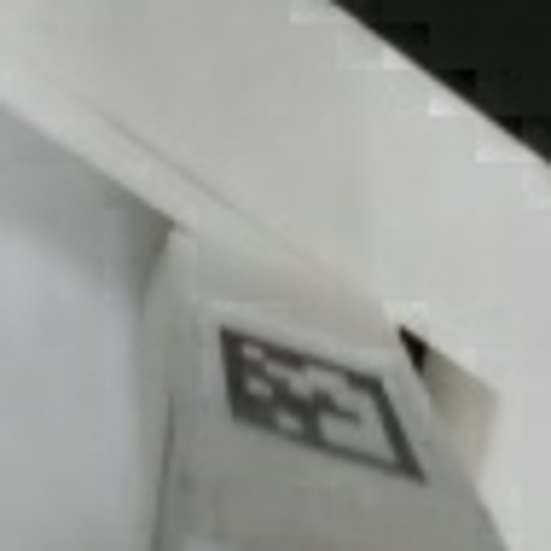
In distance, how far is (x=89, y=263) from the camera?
15.4cm

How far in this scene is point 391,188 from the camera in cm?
13.1

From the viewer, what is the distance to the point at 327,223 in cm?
13.0

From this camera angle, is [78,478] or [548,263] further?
[78,478]

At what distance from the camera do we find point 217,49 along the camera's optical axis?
0.12 metres

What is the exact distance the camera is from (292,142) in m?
0.13

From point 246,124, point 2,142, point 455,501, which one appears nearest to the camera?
point 455,501

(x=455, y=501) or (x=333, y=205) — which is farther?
(x=333, y=205)

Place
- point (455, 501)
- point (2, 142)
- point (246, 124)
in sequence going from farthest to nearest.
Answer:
point (2, 142), point (246, 124), point (455, 501)

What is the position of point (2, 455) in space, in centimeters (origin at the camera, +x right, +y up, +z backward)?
(-4.6, -1.7, -15.6)

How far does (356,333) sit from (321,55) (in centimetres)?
2.3

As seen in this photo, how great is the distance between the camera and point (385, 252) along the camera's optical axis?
132mm

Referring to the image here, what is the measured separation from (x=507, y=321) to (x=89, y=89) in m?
0.06

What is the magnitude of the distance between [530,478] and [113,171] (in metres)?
0.07

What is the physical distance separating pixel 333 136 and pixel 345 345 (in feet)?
0.07

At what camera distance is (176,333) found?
4.19 inches

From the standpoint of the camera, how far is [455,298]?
0.441ft

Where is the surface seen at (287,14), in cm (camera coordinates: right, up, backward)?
(0.2, 2.0, -12.5)

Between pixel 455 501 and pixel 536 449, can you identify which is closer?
pixel 455 501

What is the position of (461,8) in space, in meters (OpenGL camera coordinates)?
(0.032, 0.026, -0.159)

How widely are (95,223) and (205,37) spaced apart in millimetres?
38

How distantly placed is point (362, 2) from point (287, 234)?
0.04m

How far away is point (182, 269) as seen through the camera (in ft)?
0.39
